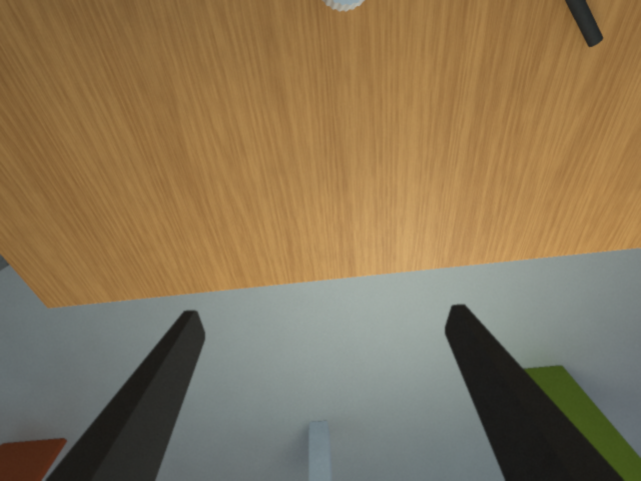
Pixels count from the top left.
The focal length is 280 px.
The camera sees the point at 597,261 at a depth of 1023 mm.
Subtracting the depth of the point at 492,417 from that of the point at 450,96 gives 98 mm.
Looking through the camera, the point at 445,89 is about 174 mm away.
The vector from the point at 492,417 to the point at 422,167 has a length of 160 mm.
The straight-line distance between the point at 16,86 and the point at 450,96 is 264 mm.
